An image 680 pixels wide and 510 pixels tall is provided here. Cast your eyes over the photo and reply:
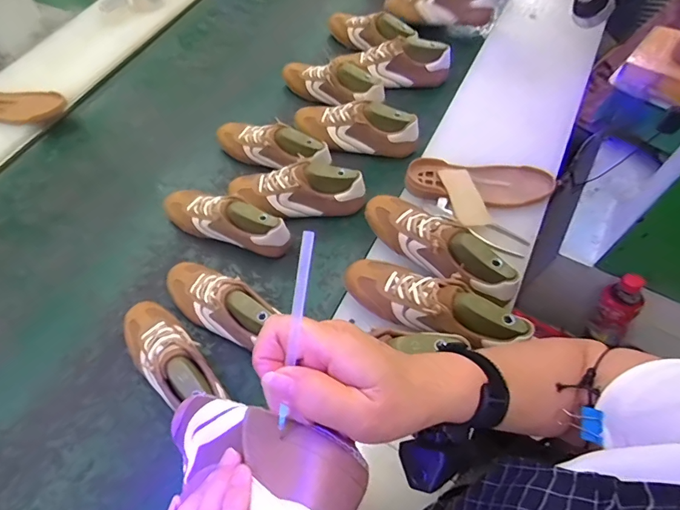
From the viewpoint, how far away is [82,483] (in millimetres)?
606

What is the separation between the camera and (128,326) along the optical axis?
2.325 ft

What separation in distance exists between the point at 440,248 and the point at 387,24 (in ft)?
2.333

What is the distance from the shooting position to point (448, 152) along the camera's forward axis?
65.63 inches

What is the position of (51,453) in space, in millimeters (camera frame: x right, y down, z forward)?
(-443, 305, 625)

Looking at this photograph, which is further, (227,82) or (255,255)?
(227,82)

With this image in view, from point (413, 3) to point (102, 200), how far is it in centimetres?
95.9

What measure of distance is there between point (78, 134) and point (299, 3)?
77.3 centimetres

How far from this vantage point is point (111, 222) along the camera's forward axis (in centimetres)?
85.6

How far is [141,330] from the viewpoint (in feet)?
2.284

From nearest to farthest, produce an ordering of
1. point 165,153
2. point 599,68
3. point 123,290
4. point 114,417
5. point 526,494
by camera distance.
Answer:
point 526,494
point 114,417
point 123,290
point 165,153
point 599,68

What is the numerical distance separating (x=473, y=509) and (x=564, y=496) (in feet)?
0.275

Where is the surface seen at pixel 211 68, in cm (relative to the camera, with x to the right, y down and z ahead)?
(-36.7, -53.0, 119.2)

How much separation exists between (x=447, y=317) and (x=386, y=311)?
0.316 ft

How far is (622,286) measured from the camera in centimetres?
80.9

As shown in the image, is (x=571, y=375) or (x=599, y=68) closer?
(x=571, y=375)

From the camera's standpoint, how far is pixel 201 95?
1150 millimetres

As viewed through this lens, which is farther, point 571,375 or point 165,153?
point 165,153

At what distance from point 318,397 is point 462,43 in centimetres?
126.8

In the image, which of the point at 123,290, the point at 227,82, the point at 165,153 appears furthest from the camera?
the point at 227,82

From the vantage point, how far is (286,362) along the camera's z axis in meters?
0.241

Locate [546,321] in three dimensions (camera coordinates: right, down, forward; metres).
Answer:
(0.471, 0.154, 1.020)

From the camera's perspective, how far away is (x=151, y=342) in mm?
661
